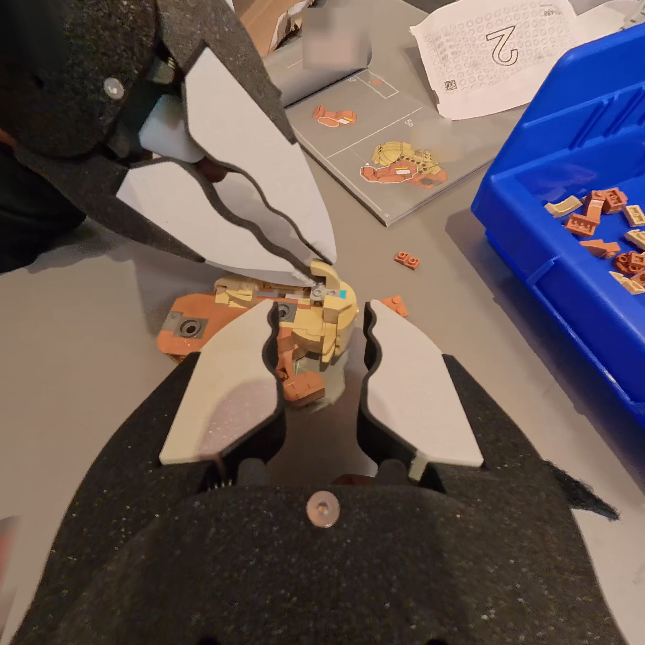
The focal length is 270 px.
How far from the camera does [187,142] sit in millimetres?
120

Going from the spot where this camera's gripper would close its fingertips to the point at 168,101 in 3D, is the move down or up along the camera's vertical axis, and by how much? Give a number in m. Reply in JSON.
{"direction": "up", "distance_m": 0.081}

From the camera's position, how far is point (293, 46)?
268 mm

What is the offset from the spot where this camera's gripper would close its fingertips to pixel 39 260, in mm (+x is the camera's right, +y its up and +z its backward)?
(-244, 44, -89)

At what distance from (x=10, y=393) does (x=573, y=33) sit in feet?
1.972

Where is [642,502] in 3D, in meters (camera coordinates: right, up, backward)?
(0.160, -0.089, -0.135)

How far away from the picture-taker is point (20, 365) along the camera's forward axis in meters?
0.194

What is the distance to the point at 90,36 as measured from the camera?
8.7 centimetres

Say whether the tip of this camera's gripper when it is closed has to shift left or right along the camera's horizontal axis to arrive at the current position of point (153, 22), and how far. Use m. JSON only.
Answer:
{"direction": "left", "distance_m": 0.055}

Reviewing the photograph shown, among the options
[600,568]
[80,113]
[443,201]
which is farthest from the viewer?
[443,201]

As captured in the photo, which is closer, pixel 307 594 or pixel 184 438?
pixel 307 594

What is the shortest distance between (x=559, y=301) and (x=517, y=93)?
0.244m

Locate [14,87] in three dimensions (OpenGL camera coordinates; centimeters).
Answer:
(-10.2, 7.8, -9.0)

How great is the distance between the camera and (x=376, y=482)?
0.193ft

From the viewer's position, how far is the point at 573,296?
13.6 cm

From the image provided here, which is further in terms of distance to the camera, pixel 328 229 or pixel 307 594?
pixel 328 229

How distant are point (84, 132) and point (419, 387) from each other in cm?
14.5

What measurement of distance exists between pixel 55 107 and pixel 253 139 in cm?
6.6

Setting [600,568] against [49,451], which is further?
[49,451]

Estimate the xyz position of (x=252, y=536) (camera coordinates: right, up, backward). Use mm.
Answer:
(-12, -36, -46)

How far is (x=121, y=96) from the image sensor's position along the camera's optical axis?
0.095 metres

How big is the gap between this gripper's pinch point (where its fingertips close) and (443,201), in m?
0.157

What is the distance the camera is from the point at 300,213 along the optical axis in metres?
0.122

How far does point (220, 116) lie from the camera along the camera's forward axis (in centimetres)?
10.4

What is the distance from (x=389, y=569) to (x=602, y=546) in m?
0.165

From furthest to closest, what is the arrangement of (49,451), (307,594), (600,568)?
(49,451) > (600,568) > (307,594)

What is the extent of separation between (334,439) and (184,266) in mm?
174
